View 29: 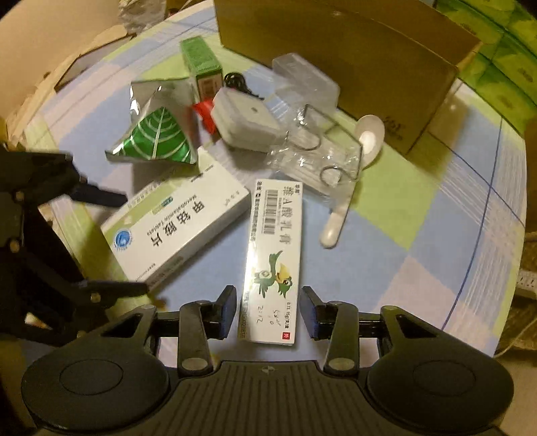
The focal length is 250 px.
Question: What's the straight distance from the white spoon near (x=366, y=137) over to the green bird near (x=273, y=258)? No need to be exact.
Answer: 16 cm

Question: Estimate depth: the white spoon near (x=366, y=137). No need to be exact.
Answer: 24 cm

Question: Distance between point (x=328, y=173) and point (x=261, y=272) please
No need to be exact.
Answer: 11 cm

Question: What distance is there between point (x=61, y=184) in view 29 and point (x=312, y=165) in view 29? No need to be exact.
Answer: 22 cm

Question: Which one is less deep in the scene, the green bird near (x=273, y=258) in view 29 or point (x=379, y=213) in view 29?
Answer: the green bird near (x=273, y=258) in view 29

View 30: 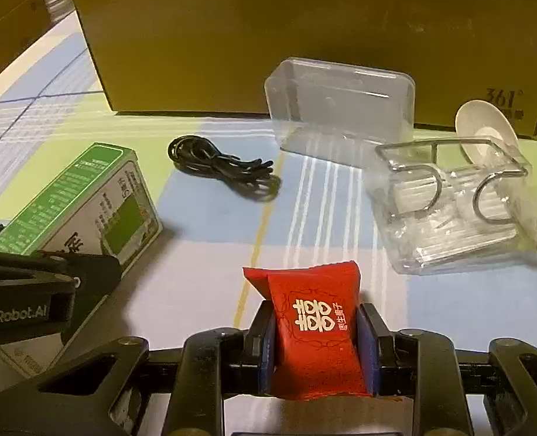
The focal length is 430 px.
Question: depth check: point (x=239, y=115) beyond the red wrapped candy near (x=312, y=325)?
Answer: yep

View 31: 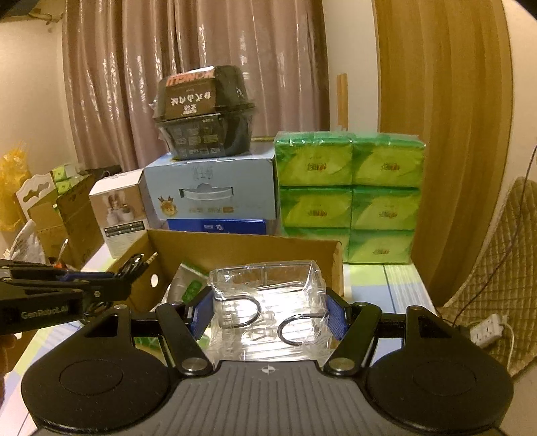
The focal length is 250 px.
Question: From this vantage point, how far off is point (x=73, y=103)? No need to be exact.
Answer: 126 cm

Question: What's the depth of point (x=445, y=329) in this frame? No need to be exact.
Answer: 6 cm

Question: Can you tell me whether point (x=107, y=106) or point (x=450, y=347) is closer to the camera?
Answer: point (x=450, y=347)

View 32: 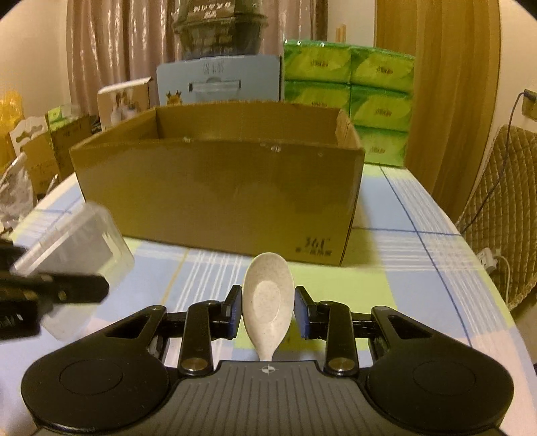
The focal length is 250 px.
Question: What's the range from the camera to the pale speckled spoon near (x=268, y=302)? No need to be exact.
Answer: 15 cm

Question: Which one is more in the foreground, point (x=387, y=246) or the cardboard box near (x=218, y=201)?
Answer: the cardboard box near (x=218, y=201)

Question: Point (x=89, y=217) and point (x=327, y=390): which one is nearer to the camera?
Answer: point (x=327, y=390)

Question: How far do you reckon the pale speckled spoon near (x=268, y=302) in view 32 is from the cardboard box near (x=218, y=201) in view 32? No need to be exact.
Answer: 12 cm

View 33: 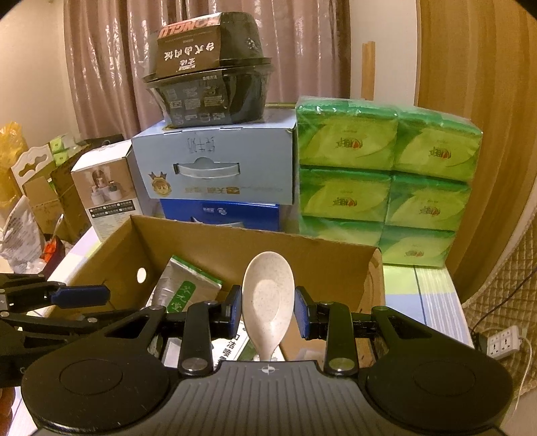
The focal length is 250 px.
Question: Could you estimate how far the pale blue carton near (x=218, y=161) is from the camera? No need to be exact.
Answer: 36 cm

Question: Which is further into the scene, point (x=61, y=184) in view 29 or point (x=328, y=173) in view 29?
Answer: point (x=328, y=173) in view 29

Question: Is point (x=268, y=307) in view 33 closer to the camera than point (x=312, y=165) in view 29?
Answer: yep

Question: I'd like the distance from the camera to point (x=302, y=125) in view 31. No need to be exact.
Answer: 131 cm

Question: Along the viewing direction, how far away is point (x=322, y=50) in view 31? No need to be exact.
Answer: 107 cm

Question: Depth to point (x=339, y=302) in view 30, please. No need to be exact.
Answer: 14 cm

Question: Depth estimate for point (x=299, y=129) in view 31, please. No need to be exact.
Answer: 133 cm

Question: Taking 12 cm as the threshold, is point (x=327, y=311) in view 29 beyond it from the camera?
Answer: nope

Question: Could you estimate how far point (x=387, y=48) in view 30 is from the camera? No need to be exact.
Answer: 24 cm

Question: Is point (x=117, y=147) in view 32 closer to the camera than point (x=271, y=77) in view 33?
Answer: yep

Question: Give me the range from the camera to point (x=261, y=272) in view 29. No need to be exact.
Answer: 18 cm

